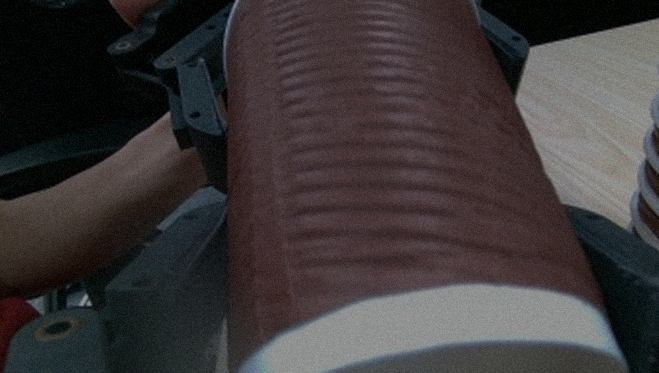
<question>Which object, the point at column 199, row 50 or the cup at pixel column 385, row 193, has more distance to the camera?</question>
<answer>The point at column 199, row 50.</answer>
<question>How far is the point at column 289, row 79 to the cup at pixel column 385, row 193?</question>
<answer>3 cm.</answer>
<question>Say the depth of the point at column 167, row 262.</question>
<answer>7 cm.</answer>
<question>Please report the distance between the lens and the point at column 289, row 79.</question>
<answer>8 cm.</answer>
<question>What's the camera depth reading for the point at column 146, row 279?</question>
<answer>6 cm.</answer>
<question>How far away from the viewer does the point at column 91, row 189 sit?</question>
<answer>29 cm.</answer>
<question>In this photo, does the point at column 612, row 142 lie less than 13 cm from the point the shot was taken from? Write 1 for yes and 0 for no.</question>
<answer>0</answer>
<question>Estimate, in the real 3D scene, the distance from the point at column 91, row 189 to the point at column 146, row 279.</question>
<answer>25 cm.</answer>
